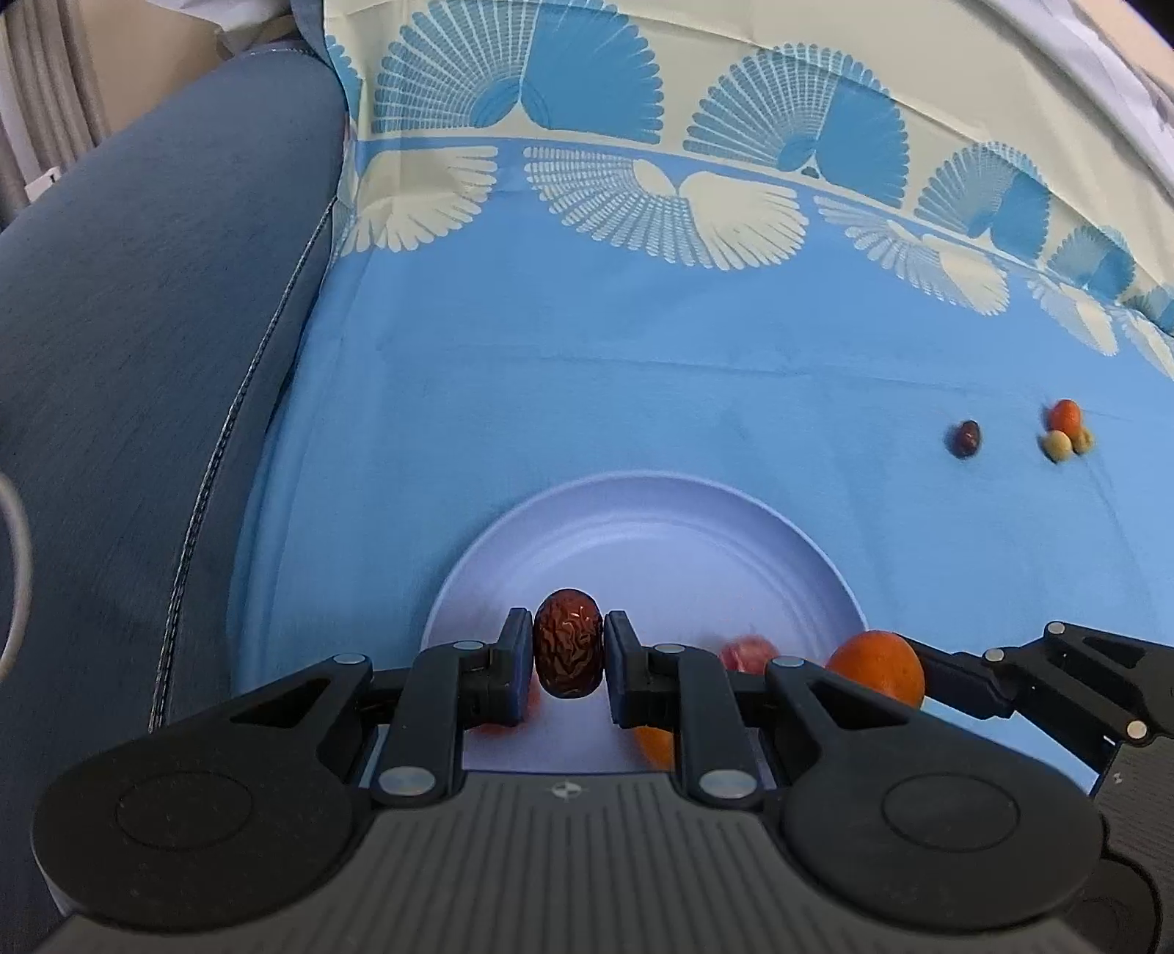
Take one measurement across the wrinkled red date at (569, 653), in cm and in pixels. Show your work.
True size ≈ 3.0 cm
Edges: (569, 588), (569, 698)
Size in pixels = 698 − 588 = 110 px
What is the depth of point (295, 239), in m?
0.308
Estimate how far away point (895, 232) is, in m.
0.480
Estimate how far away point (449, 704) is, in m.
0.079
